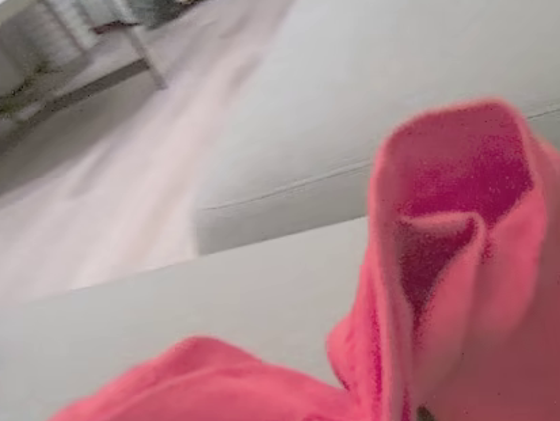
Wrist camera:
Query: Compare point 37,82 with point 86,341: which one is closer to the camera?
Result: point 86,341
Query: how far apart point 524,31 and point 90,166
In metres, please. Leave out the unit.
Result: 1.79
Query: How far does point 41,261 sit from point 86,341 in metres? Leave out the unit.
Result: 1.37
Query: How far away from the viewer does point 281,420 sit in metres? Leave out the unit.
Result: 0.09
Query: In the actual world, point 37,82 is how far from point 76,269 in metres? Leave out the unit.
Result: 1.70
